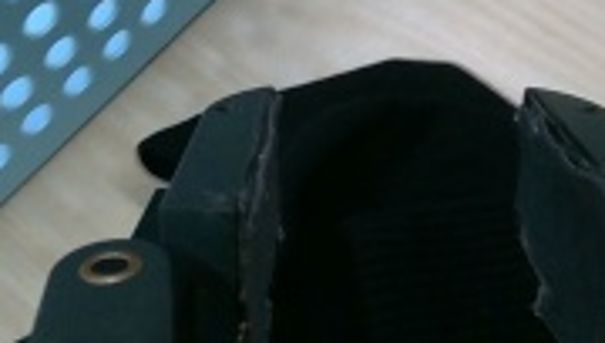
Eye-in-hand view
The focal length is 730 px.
Question: How much deeper does pixel (72,159) sit in the image than the perforated basket wall @ (42,82)?
Answer: 2.9cm

Question: From the camera, how far is pixel (368,297)?
Answer: 18.2cm

Question: What is the true 3D distance from the perforated basket wall @ (42,82) to pixel (415,257)?
Answer: 10.5cm

Question: Pick the farther one: pixel (445,72) or pixel (576,327).
Answer: pixel (445,72)

